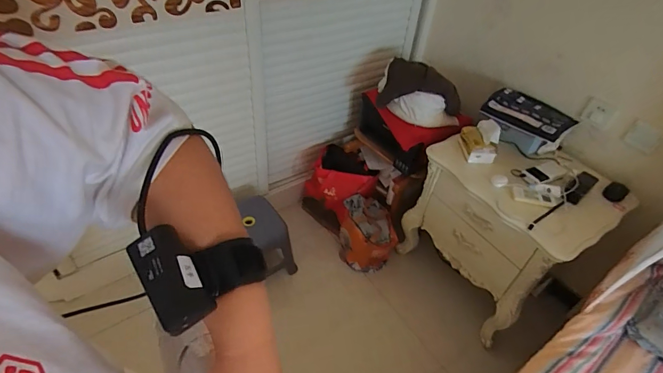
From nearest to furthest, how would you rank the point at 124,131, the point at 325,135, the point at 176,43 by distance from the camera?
1. the point at 124,131
2. the point at 176,43
3. the point at 325,135

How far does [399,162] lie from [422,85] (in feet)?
1.065

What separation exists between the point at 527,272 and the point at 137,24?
4.462 ft

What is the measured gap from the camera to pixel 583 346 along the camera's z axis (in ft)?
3.003

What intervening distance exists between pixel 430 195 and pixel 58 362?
4.623 ft

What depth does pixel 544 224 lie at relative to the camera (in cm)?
116.7

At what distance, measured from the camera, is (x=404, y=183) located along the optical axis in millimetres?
1623

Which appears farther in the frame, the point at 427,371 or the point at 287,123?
the point at 287,123

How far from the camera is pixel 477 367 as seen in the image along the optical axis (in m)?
1.452

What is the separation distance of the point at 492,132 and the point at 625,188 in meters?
0.481

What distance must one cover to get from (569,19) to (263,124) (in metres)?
1.294

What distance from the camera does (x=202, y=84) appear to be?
1.283 m

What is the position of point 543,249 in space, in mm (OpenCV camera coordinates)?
(640, 191, 1147)

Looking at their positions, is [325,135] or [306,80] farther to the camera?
[325,135]

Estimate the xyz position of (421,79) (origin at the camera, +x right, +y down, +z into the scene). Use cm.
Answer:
(35.4, -41.9, 148.8)

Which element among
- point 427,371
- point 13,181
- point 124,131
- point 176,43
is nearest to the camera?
point 13,181

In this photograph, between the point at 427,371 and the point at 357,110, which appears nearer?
the point at 427,371

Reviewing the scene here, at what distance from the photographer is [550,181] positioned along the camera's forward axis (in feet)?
4.245

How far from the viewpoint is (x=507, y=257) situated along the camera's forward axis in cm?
127.4

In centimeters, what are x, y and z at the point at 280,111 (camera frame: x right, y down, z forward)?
(-22.0, -32.2, 162.4)

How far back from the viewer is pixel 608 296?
1.001 metres

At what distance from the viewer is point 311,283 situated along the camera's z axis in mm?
1765

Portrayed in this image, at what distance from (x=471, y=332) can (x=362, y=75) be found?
1221 millimetres
